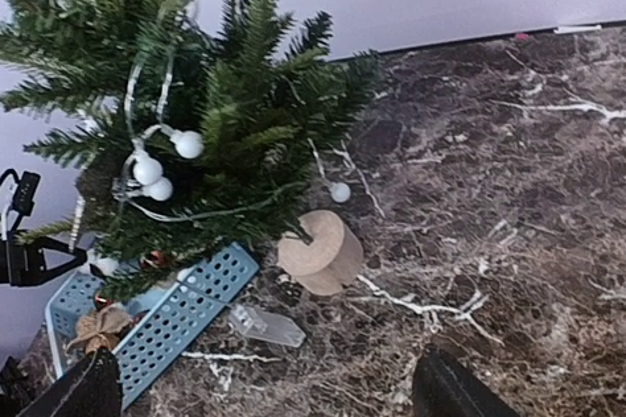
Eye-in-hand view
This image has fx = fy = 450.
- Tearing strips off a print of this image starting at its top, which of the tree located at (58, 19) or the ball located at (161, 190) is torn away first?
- the tree
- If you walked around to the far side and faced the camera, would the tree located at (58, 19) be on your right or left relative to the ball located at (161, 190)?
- right
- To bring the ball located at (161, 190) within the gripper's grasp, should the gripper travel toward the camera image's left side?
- yes
